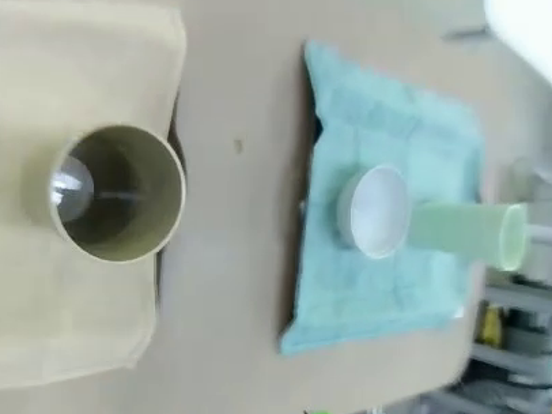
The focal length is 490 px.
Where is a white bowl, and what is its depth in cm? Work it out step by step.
Location: (374, 210)
Edge pixels: (373, 168), (373, 258)
Span in the image = 258 - 168 = 90 px
True span: about 11.4 cm
Distance = focal length * true span / span in the image = 490 * 11.4 / 90 = 62.1 cm
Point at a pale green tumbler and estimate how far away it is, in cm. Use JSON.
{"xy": [479, 232], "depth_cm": 59.4}
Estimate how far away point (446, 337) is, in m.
0.809
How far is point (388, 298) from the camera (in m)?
0.671
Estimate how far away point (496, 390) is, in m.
2.133
